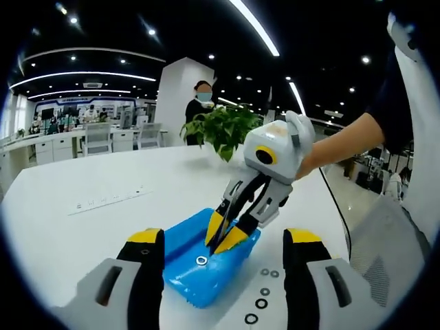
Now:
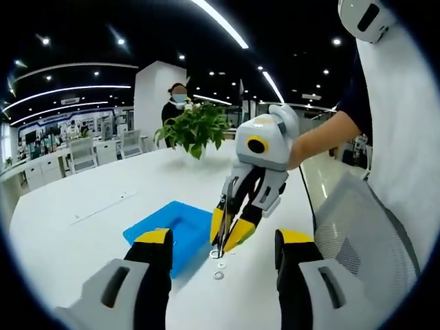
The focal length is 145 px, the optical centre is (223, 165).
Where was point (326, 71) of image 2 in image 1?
[351, 89]
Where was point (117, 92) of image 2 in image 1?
[141, 83]
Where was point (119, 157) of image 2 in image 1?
[135, 148]
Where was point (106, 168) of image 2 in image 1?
[120, 157]
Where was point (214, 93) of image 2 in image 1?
[238, 98]
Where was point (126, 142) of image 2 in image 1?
[144, 134]
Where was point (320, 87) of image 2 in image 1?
[344, 105]
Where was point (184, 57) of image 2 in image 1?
[214, 57]
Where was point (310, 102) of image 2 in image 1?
[331, 118]
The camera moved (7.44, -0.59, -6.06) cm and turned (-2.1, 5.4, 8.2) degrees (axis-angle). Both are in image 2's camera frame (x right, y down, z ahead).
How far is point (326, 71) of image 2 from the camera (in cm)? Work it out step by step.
In image 1: (351, 89)
Lens distortion: too large to triangulate
Estimated depth: about 270.9 cm
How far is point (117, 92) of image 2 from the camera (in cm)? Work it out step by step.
In image 1: (141, 83)
Lens distortion: too large to triangulate
Estimated depth: about 392.1 cm
